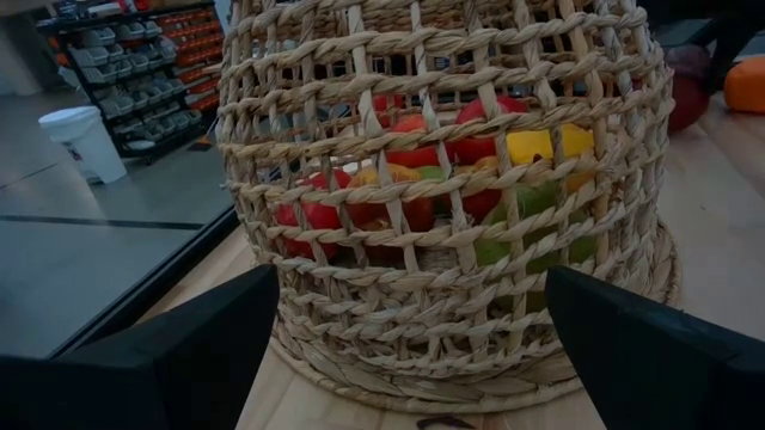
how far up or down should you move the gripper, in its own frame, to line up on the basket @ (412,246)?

2.0 centimetres down

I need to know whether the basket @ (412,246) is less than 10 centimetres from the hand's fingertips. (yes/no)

Yes

